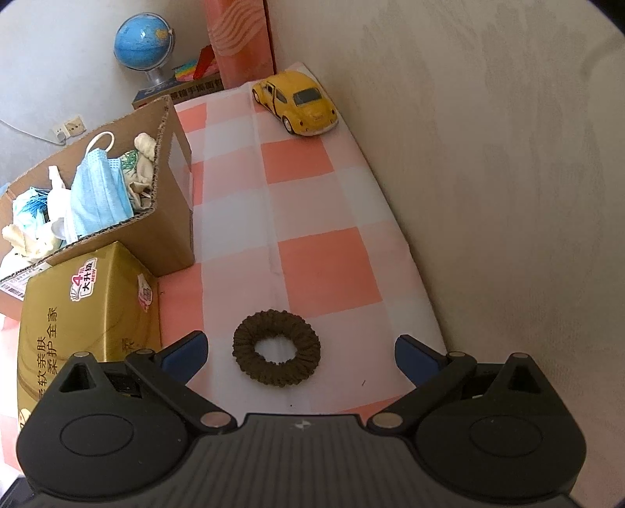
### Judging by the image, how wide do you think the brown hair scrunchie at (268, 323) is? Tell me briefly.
Maybe 4.7 cm.

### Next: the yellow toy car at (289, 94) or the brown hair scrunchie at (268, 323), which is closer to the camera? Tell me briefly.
The brown hair scrunchie sits closer.

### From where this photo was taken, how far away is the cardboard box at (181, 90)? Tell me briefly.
Roughly 74.4 cm.

